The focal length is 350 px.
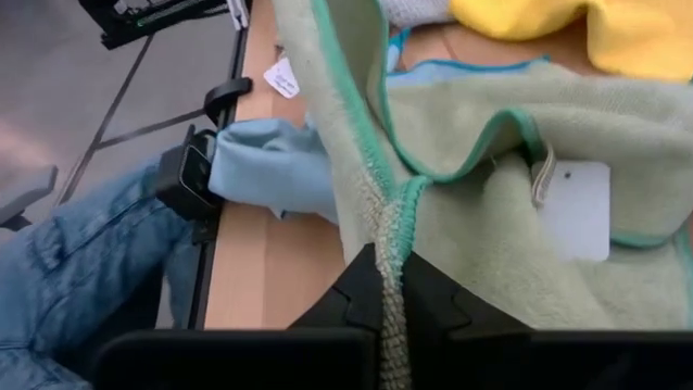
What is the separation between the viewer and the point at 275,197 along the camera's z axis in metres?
0.241

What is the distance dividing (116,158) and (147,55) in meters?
1.117

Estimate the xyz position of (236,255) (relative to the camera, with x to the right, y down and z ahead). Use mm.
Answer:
(-85, 47, 270)

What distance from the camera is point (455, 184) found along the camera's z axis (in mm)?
193

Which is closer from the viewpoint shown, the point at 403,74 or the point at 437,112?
the point at 437,112

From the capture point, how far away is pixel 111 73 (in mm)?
2680

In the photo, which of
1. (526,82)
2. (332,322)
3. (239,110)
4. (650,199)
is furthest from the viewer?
(239,110)

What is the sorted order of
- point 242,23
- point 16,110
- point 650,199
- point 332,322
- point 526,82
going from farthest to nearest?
point 16,110, point 242,23, point 526,82, point 650,199, point 332,322

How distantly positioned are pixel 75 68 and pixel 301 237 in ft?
12.077

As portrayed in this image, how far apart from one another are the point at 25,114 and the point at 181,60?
4.654 ft

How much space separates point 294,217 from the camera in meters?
0.274

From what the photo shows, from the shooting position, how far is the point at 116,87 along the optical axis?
8.226 feet

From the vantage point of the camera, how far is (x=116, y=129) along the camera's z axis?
2.147 metres

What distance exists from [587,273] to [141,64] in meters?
3.099

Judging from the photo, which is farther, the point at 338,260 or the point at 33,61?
the point at 33,61

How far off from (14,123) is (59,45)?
1.137 meters

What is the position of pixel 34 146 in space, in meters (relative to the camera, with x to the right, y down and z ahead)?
(-2.112, -0.331, 2.362)

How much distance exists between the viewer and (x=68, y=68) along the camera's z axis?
299.4cm

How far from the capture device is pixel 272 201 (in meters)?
0.244

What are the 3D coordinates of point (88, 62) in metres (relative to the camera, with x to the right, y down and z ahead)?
(-2.173, -1.116, 2.943)

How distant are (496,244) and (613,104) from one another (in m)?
0.104

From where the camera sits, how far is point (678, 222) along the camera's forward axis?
6.53 inches

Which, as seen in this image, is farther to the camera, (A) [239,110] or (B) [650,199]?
(A) [239,110]
